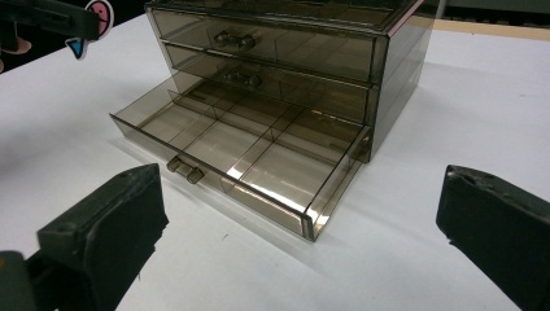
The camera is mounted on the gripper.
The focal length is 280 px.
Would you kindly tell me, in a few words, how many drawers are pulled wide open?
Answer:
One drawer
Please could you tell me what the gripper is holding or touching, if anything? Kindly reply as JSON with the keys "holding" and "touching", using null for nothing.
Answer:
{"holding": null, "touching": null}
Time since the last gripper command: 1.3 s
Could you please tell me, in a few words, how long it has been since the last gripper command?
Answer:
1.3 s
dist the spot at pixel [96, 16] to pixel [112, 150]?
Answer:
approximately 12.2 cm
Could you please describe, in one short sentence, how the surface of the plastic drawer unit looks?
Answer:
It is smooth, shiny and see-through, with a smoky brown tint.
Which one's nearer, pixel [487, 226] or the spot at pixel [96, 16]?
Answer:
pixel [487, 226]
From where this photo was taken, how far away is pixel [375, 46]?
Answer:
approximately 16.1 cm
